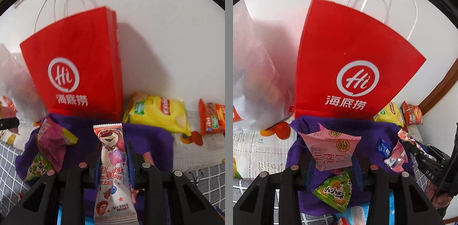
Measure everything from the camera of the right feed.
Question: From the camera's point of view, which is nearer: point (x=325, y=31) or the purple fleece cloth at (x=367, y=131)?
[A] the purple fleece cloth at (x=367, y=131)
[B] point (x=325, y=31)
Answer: [B] point (x=325, y=31)

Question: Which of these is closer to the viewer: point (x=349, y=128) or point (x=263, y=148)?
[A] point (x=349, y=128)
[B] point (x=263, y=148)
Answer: [B] point (x=263, y=148)

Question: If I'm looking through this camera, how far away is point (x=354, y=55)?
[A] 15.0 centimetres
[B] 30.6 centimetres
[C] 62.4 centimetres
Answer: [A] 15.0 centimetres

